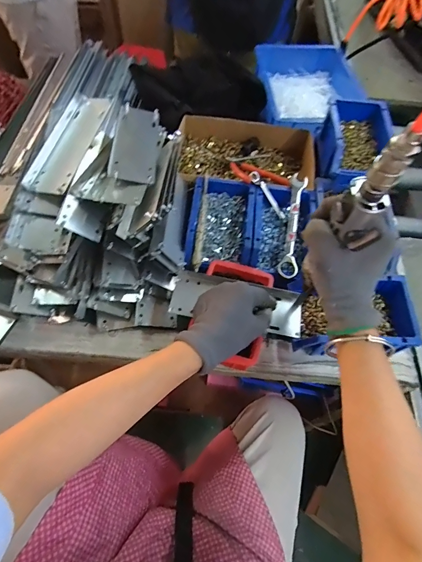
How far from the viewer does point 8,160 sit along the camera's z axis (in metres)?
0.62

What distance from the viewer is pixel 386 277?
18.76 inches

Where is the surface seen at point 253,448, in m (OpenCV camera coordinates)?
(0.074, 0.288, 0.574)

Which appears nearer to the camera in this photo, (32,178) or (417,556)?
(417,556)

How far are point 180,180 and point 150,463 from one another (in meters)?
0.49

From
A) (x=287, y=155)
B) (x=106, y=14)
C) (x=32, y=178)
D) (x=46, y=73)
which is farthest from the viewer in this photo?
(x=106, y=14)

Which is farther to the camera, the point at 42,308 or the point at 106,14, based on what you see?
the point at 106,14

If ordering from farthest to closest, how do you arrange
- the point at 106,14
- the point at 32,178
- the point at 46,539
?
1. the point at 106,14
2. the point at 32,178
3. the point at 46,539

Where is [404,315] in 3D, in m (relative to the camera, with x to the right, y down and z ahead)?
(0.265, 0.047, 0.459)

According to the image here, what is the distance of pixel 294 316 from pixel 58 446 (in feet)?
1.05

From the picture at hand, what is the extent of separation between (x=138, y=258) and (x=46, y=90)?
1.717 ft

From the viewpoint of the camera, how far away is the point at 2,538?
0.24 metres

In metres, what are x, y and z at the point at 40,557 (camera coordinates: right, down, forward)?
(-0.197, 0.320, 0.386)

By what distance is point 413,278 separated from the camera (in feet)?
1.97

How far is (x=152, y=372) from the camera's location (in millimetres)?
344

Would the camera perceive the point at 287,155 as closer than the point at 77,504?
No

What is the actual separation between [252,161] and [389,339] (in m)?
0.42

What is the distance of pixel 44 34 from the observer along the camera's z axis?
1115mm

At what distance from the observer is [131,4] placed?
1477 mm

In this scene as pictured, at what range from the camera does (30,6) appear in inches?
41.04

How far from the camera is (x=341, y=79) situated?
2.649 ft

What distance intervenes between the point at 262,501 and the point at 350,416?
298mm

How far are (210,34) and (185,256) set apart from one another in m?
0.83
